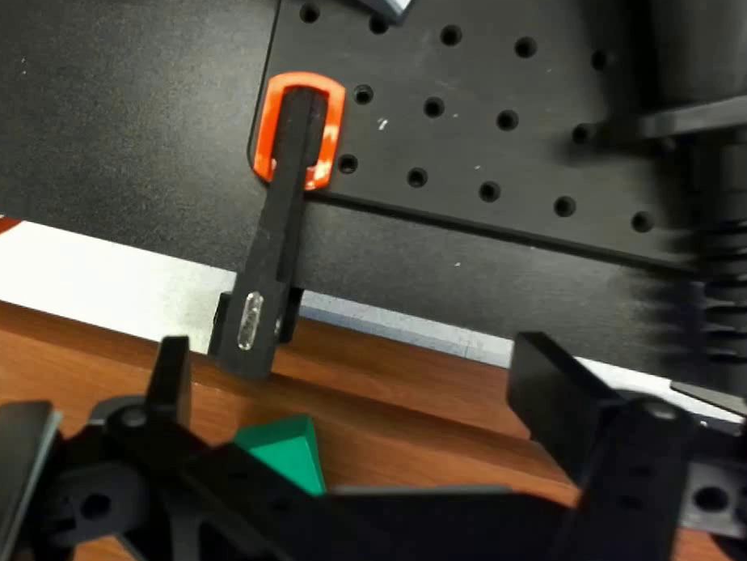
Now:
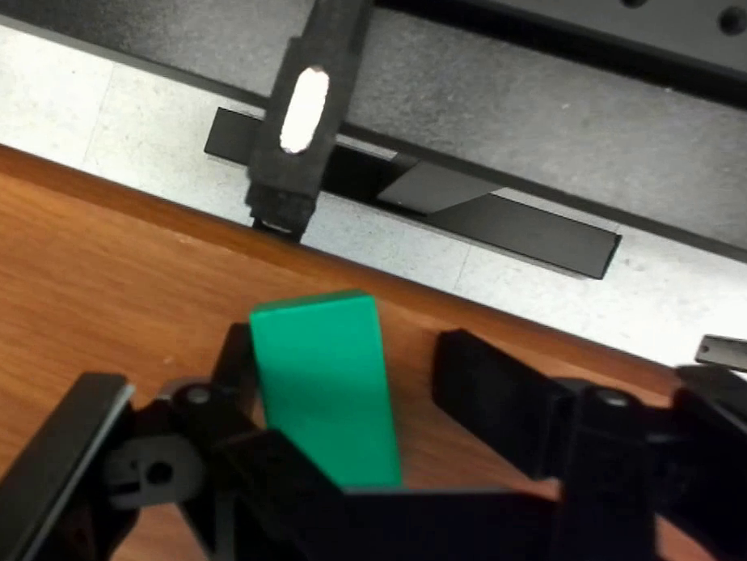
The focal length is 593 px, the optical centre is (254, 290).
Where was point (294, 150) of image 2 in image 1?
[244, 348]
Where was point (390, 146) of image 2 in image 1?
[335, 296]
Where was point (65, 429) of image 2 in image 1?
on the gripper
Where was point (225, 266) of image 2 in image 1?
[218, 402]
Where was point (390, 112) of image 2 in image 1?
[328, 279]
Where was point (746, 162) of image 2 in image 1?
[597, 298]
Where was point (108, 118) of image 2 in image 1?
hidden
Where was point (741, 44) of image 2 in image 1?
[572, 223]
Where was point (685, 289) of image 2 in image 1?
hidden
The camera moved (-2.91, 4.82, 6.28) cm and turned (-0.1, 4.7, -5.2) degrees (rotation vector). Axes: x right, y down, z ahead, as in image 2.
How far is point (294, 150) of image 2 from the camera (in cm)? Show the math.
Same point in image 1: (244, 348)
Lens distortion: small
With the camera's turn undone = (244, 348) rotated by (0.1, -4.7, 5.2) degrees = (190, 344)
Shift in y = 344 - 150 = 194 px
Pixels from centre = 344 - 290 = 54 px
Depth = (focal length * move down - pixels from centre * move ahead) / shift = (593 * 4.82 - 54 * 6.28) / 194 = (2858.26 - 339.12) / 194 = 2519.14 / 194 = 13.0 cm
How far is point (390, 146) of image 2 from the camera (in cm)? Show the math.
Same point in image 1: (335, 296)
Lens distortion: small
With the camera's turn undone = (335, 296) rotated by (0.1, -4.7, 5.2) degrees = (285, 300)
Shift in y = 300 - 146 = 154 px
Pixels from centre = 300 - 290 = 10 px
Depth = (focal length * move down - pixels from centre * move ahead) / shift = (593 * 4.82 - 10 * 6.28) / 154 = (2858.26 - 62.8) / 154 = 2795.46 / 154 = 18.2 cm
